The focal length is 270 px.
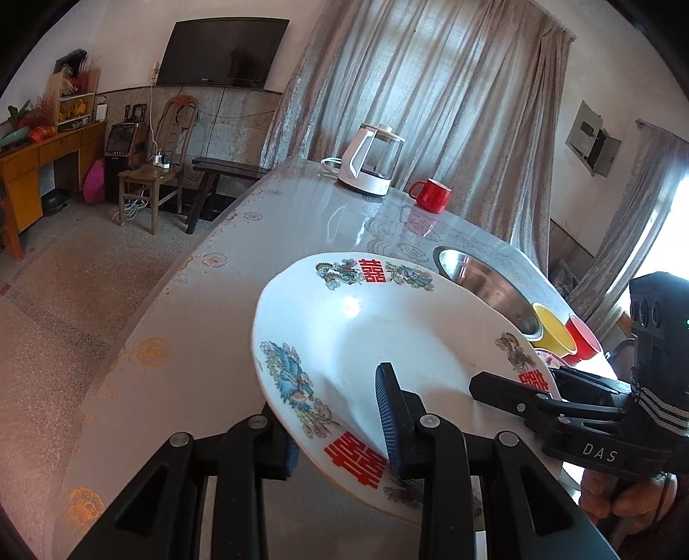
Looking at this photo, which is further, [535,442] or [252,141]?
[252,141]

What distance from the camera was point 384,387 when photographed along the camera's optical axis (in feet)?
0.331

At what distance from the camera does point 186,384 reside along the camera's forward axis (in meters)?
0.141

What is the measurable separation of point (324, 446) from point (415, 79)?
198.3 centimetres

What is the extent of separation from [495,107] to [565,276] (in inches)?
71.45

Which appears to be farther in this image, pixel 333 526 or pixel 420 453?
pixel 333 526

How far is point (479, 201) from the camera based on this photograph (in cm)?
165.6

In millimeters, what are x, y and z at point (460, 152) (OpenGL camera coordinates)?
(860, 1074, -1555)

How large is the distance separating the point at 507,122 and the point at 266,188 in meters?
1.905

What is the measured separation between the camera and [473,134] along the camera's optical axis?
144.1cm

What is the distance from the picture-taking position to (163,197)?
63.47 inches

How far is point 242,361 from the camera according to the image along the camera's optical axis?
6.74 inches

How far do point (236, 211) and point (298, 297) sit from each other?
253 mm

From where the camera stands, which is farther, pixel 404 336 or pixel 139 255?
pixel 139 255

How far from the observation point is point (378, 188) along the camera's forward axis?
0.594 m

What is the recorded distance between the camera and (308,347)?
0.133 meters

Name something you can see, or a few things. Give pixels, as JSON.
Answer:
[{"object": "red bowl", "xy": [581, 340]}]

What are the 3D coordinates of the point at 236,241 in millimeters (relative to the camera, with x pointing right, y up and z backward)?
(-119, 67, -278)
